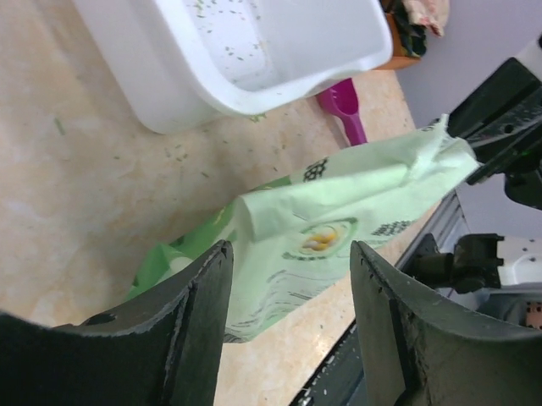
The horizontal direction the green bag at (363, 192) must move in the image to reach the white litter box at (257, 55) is left.
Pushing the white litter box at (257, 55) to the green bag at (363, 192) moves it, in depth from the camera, closer
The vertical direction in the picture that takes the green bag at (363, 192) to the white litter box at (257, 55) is up.
